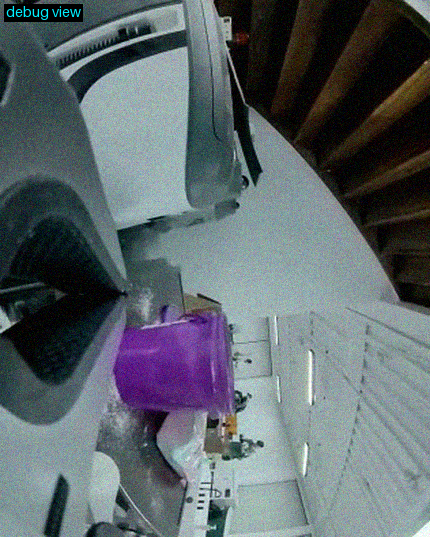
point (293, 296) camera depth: 1.61 m.
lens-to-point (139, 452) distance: 0.25 m.
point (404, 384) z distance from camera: 1.32 m.
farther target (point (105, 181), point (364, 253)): Point (364, 253).
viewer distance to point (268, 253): 1.57 m.
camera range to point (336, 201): 1.41 m.
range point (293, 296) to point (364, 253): 0.69 m.
